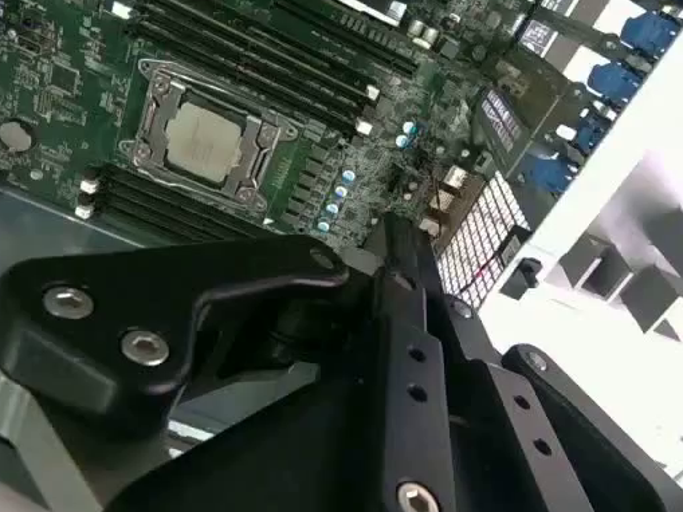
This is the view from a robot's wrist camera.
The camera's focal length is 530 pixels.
[INFO] distance from camera to the point at <81, 308> (inches): 2.9
[INFO] the point at <419, 421> depth estimate (inches): 3.0
[INFO] lens-to-point at <122, 102> distance (inches): 13.4
[INFO] the point at <595, 489> vs the point at <133, 385> closest: point at <133, 385>
